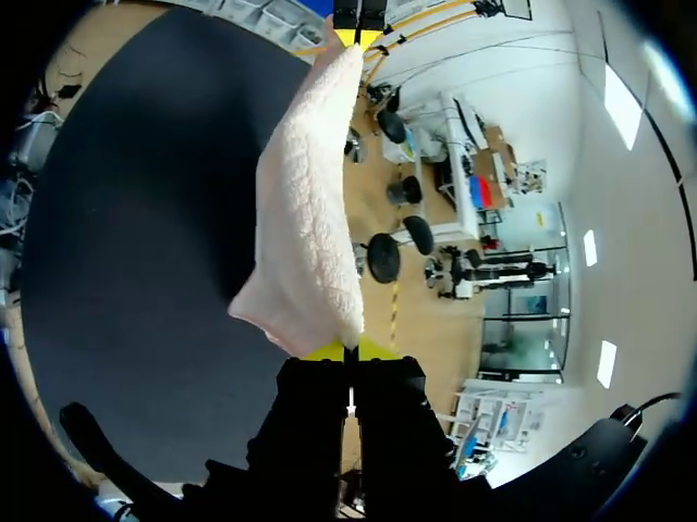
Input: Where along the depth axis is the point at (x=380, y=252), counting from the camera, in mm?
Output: ~1253 mm
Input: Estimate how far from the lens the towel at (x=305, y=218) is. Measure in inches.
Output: ~4.9 in
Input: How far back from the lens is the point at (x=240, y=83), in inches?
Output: ~14.8 in
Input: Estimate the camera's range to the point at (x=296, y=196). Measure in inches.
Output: ~4.9 in
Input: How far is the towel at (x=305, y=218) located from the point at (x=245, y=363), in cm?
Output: ~38.2 cm
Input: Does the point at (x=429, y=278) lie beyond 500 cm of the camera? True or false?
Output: False
